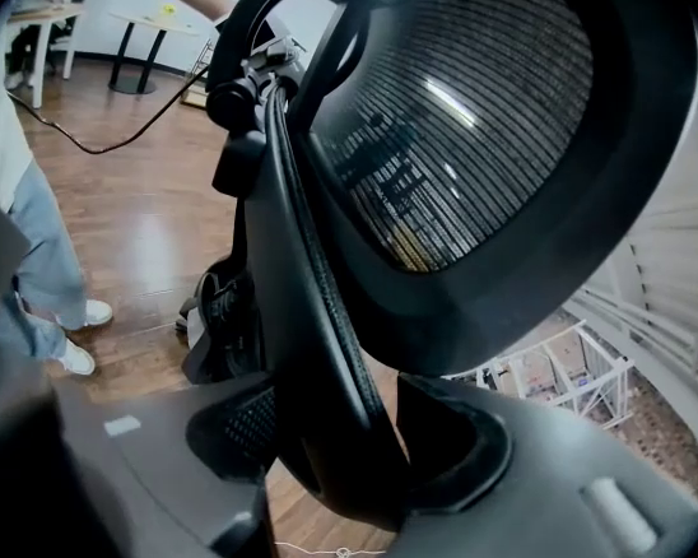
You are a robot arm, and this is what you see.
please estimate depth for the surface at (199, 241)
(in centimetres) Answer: That's 102.0 cm.
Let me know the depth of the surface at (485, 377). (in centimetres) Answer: Estimated at 209.1 cm.
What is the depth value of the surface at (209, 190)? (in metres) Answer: The depth is 1.201 m.
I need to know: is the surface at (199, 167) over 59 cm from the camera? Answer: yes
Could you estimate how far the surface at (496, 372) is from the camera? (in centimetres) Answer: Roughly 208.0 cm.
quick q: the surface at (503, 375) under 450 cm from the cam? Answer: yes
